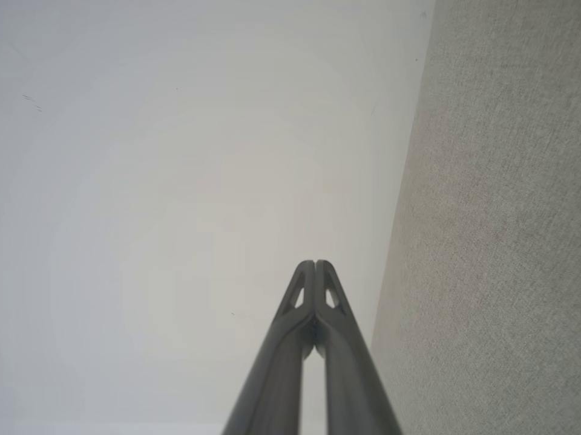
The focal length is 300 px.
What's the distance from my viewpoint to the spot at pixel [566, 309]?
~5 inches

The spot at pixel [445, 290] — depth?
~9 inches

Determine whether the spot at pixel [0, 336] is located at a distance greater than 50 inches from the camera. True or false?
false

Not the pixel distance, the real one: how far is the spot at pixel [445, 290] from the spot at pixel [158, 246]?
~20 inches

